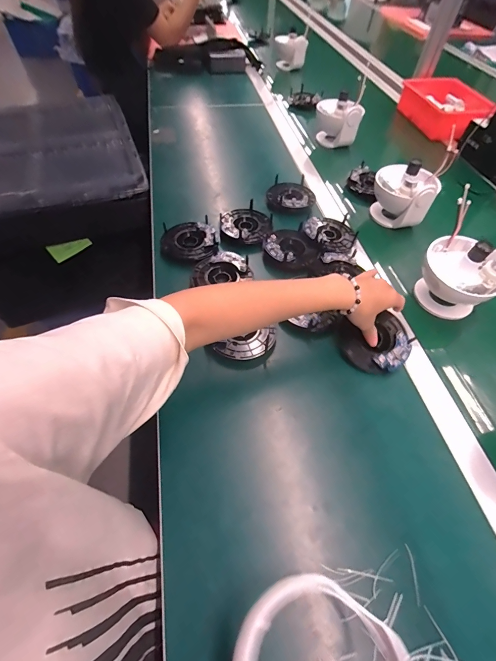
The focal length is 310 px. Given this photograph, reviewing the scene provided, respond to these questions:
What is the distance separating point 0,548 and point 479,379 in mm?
971

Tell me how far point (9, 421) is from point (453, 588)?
41.4 centimetres

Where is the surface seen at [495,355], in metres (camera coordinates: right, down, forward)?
(0.624, 0.063, 0.793)

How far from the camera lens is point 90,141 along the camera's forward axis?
0.945 metres

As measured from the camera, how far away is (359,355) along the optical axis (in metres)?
0.444

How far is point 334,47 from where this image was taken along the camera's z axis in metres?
1.244

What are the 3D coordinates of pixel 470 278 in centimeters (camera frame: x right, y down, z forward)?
(33.6, -7.8, 47.4)

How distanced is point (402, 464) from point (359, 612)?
7.39 inches

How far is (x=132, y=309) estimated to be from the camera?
0.898 feet

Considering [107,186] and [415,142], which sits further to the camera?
[415,142]

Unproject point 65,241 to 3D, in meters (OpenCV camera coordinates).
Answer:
(-0.487, -0.238, 0.839)

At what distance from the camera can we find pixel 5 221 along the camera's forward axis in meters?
0.717

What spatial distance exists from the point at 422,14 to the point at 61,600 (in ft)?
9.122

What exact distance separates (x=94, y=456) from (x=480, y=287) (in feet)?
1.793

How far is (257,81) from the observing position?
1.222m

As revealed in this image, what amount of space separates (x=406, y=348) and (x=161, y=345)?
0.347 metres

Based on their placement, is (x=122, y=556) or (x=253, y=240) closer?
(x=122, y=556)

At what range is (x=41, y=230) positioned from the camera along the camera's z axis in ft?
2.553

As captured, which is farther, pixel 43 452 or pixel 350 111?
pixel 350 111

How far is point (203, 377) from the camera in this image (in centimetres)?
42.7

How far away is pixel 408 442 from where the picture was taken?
0.400 meters

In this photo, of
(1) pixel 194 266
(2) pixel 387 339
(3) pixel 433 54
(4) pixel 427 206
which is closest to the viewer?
(2) pixel 387 339

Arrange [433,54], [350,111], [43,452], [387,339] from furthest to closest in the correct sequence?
[433,54]
[350,111]
[387,339]
[43,452]
